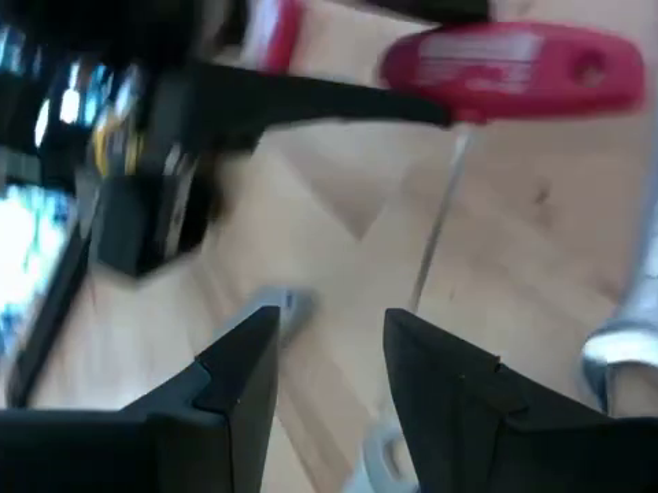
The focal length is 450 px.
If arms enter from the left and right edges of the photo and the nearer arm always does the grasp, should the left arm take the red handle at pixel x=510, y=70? no
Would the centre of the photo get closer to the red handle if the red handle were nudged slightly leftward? yes
